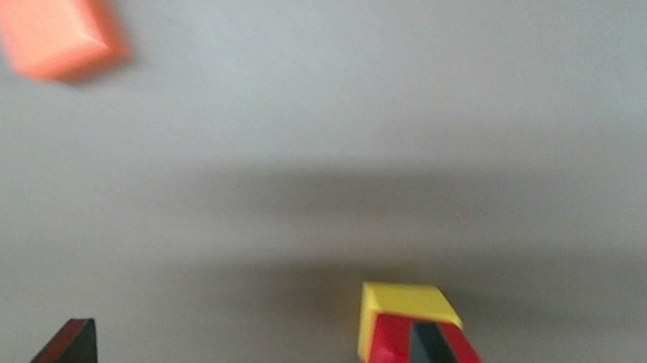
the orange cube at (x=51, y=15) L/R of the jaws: Left.
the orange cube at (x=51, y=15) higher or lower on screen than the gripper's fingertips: Higher.
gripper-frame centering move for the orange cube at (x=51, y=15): Left: 121 millimetres, up: 115 millimetres.
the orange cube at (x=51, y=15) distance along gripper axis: 140 millimetres.
